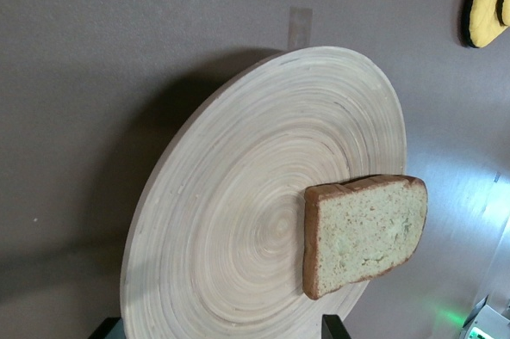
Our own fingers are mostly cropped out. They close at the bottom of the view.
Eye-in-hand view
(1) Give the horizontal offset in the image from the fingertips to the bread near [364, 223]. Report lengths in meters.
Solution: right: 0.125
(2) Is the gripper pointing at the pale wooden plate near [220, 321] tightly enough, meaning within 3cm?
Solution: no
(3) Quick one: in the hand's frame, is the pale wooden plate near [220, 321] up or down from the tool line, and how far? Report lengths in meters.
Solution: down: 0.053
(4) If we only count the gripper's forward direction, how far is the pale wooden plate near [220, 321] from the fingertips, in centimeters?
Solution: 11.1
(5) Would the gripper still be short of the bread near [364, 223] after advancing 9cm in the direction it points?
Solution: yes
